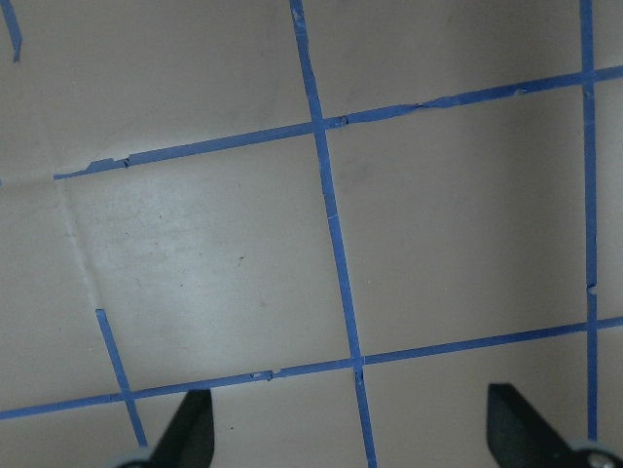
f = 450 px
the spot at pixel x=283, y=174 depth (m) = 0.42
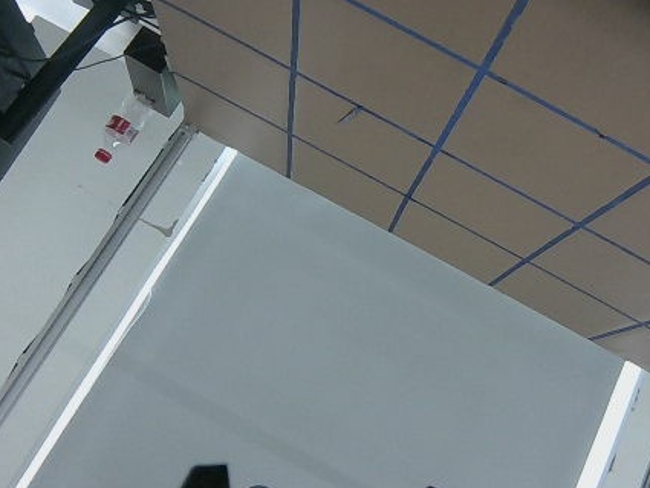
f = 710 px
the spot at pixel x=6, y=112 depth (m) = 1.19
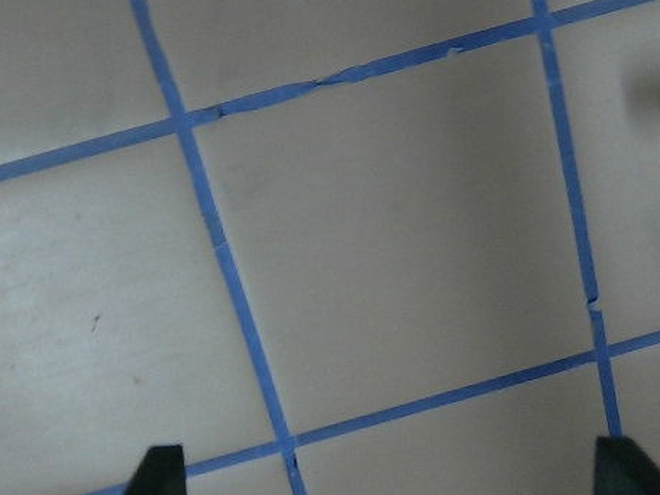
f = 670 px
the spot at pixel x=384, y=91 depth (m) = 0.42
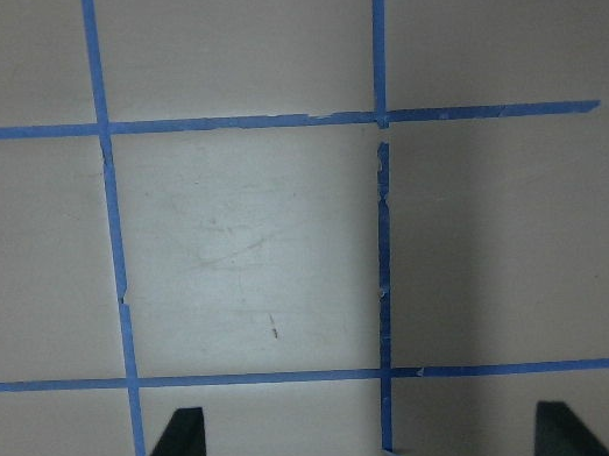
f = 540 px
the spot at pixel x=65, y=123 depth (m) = 0.47
